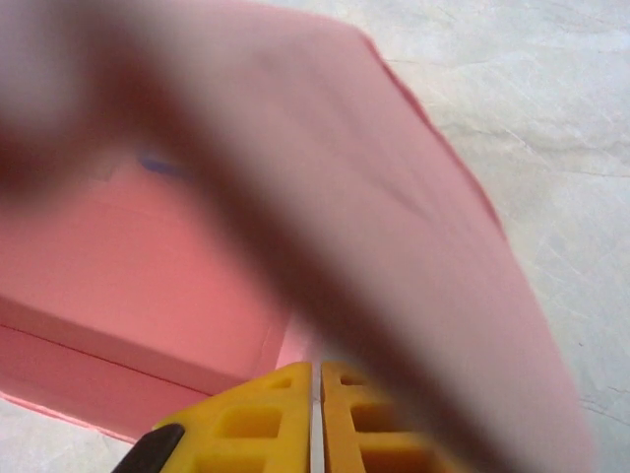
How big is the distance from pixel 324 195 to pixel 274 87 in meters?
0.06

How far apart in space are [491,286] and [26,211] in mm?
190

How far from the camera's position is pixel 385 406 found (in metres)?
0.07

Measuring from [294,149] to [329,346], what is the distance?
84 mm

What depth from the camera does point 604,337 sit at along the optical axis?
0.14m

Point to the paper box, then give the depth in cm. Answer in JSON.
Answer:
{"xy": [148, 266], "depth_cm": 15.0}

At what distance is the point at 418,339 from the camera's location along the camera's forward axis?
0.14 metres

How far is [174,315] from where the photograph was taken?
14.4cm

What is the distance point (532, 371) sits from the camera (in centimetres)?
13.6

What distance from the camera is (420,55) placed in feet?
0.64

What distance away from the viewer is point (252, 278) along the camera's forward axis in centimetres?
15.0

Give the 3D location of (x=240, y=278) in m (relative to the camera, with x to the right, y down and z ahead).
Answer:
(-0.027, 0.016, 0.150)

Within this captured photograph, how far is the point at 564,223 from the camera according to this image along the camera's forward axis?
16.0 cm

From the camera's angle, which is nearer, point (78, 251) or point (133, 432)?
point (133, 432)

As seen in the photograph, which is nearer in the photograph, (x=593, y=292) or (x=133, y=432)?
(x=133, y=432)

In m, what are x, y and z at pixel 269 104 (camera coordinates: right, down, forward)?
(-0.019, -0.061, 0.177)

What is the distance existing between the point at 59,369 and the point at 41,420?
0.02m

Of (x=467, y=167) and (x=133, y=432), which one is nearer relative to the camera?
(x=133, y=432)
